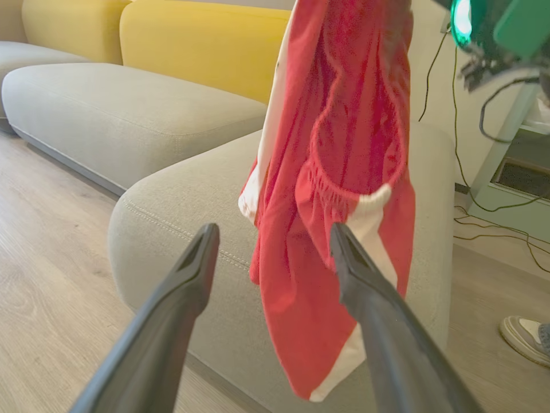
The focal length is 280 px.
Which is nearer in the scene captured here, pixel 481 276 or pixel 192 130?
pixel 192 130

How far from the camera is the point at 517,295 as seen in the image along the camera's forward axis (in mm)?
851

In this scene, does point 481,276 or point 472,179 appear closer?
point 481,276

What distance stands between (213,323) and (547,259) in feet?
4.238

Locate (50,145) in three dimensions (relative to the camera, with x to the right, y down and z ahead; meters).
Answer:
(-0.893, -0.242, 1.094)

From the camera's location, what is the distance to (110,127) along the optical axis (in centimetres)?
83.4

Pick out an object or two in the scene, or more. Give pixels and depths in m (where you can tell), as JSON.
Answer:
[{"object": "hanging garment", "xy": [341, 144]}, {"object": "seat", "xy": [186, 207], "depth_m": 0.441}]

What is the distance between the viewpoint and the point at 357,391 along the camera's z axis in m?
0.336

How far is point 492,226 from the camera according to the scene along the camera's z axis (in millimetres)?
1186

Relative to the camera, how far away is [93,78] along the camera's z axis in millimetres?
1096

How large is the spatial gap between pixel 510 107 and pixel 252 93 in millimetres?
1097

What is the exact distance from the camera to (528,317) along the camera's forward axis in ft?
2.559

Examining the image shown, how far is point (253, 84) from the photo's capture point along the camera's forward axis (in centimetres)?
117.2

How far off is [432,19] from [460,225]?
90.0 cm

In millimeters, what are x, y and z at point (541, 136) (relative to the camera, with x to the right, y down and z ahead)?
(1054, -278, 1037)

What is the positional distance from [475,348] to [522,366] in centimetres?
11.0

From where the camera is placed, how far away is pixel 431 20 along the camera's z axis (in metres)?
1.144

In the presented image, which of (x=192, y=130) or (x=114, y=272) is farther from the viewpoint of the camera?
(x=192, y=130)
